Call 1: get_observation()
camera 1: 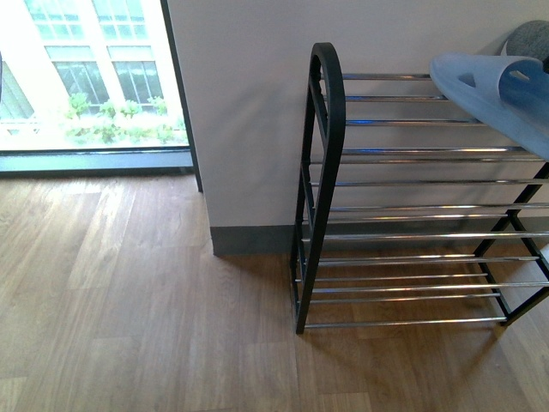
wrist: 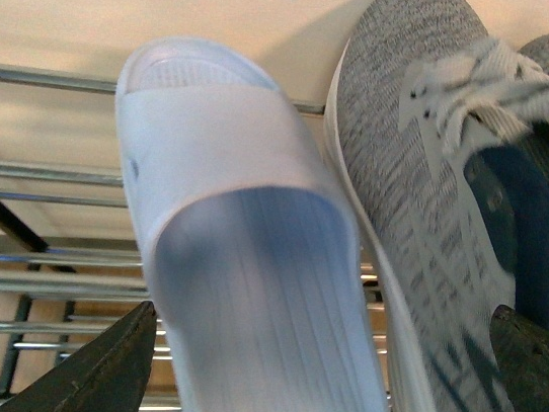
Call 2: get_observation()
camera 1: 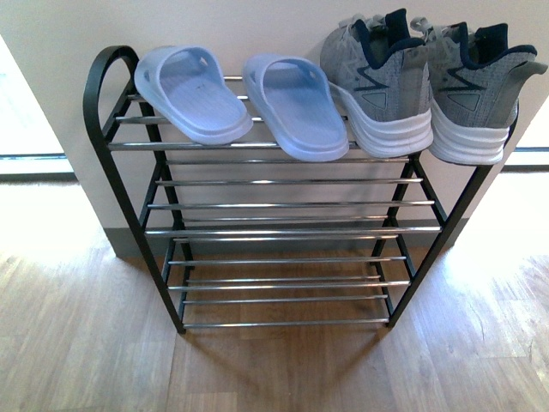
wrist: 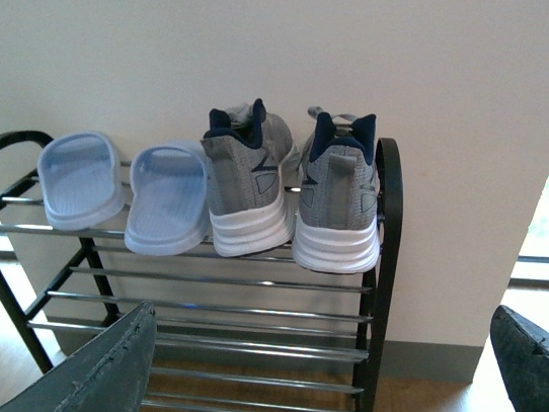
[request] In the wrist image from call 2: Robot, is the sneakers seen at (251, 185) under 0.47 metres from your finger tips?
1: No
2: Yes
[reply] 2
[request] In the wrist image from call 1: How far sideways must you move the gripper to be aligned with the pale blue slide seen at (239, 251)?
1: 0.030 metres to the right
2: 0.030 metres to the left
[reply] 2
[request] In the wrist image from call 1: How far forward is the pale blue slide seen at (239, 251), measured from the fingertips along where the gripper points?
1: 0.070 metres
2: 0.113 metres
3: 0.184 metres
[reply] 1
